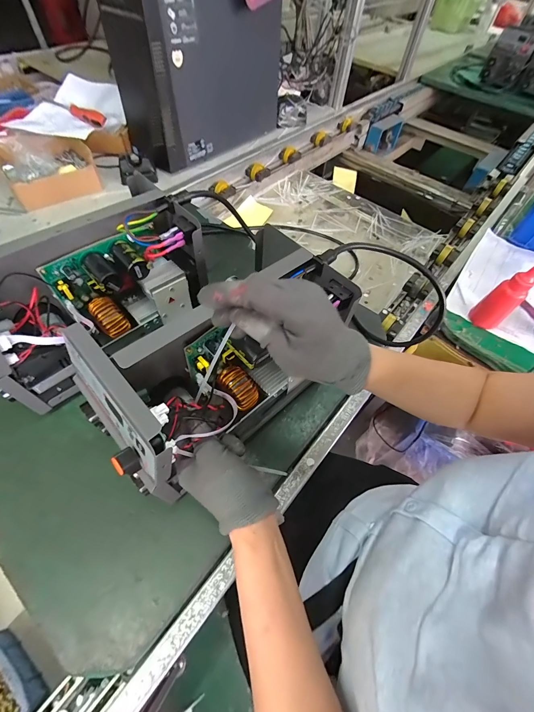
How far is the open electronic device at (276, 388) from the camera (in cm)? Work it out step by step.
Edge pixels: (118, 473), (347, 277)
True span ≈ 35.8 cm
Span in the image = sqrt((347 - 118)^2 + (473 - 277)^2) = 301 px
Focal length ≈ 300 px
Distance = focal length * true span / span in the image = 300 * 35.8 / 301 = 35.7 cm
